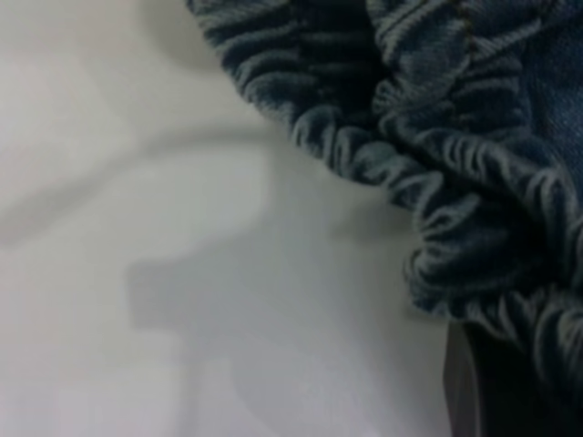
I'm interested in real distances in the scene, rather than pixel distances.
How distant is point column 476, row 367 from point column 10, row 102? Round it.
Around 12 centimeters.
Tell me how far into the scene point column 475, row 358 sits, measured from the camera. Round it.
Its depth is about 11 centimeters.
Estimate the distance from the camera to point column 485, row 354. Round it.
Approximately 11 centimeters.
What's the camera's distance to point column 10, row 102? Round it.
Approximately 14 centimeters.
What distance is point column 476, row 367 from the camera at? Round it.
Somewhere near 10 centimeters.
